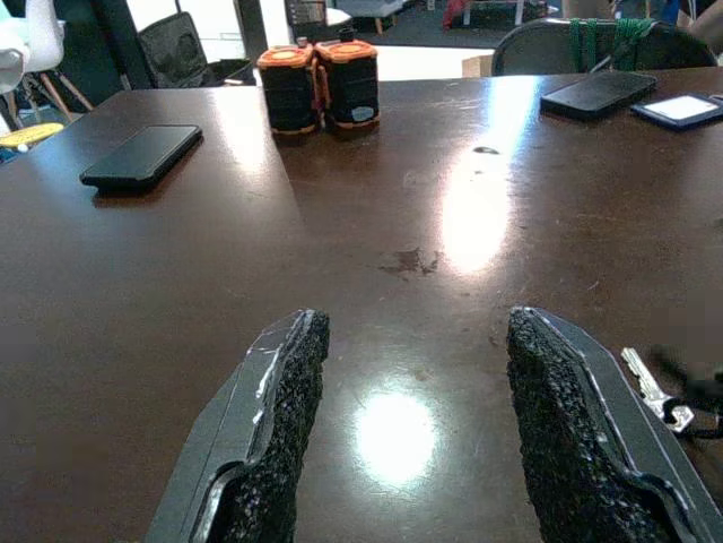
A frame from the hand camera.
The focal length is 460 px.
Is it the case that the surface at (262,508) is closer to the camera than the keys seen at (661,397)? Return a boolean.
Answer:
true
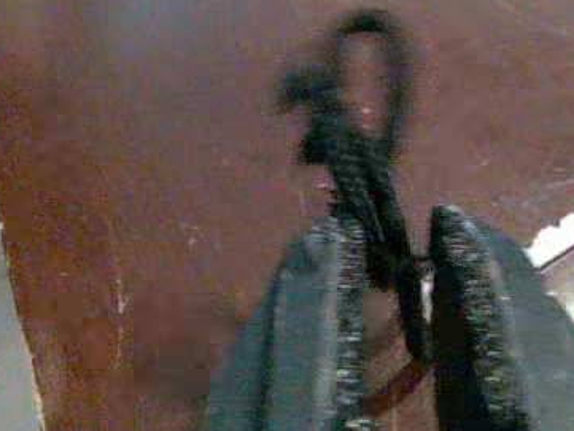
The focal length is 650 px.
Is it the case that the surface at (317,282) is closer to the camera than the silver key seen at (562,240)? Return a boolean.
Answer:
true
